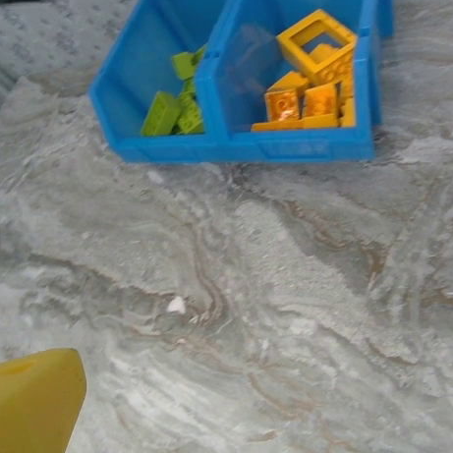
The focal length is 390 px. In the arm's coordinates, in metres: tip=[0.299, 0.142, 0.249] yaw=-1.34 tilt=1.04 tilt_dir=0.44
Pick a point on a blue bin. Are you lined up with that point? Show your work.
Blue bin: pixel (237, 18)
Going straight down, the gripper lands at: (382, 424)
Error right in the picture ~ -0.069 m
Error up in the picture ~ 0.367 m
Picture right, in the arm's axes = (cos(yaw), sin(yaw)) = (cos(-1.34), sin(-1.34)) = (0.229, -0.973)
Picture up, in the arm's axes = (-sin(yaw), cos(yaw)) = (0.973, 0.229)
Move = error right * picture right + error up * picture up = -0.069 * (0.229, -0.973) + 0.367 * (0.973, 0.229) = (0.341, 0.151) m
Target = tip + move = (0.299, 0.142) + (0.341, 0.151) = (0.640, 0.293) m
Length of the move = sqrt(0.341**2 + 0.151**2) = 0.373 m
Lined up (within 0.02 m)? 0.373 >= 0.02, so no
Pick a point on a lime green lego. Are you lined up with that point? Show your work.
Lime green lego: pixel (164, 111)
Going straight down, the gripper lands at: (382, 424)
Error right in the picture ~ -0.182 m
Error up in the picture ~ 0.325 m
Picture right, in the arm's axes = (cos(yaw), sin(yaw)) = (cos(-1.34), sin(-1.34)) = (0.229, -0.973)
Picture up, in the arm's axes = (-sin(yaw), cos(yaw)) = (0.973, 0.229)
Move = error right * picture right + error up * picture up = -0.182 * (0.229, -0.973) + 0.325 * (0.973, 0.229) = (0.275, 0.252) m
Target = tip + move = (0.299, 0.142) + (0.275, 0.252) = (0.574, 0.394) m
Length of the move = sqrt(0.275**2 + 0.252**2) = 0.373 m
Lined up (within 0.02 m)? 0.373 >= 0.02, so no
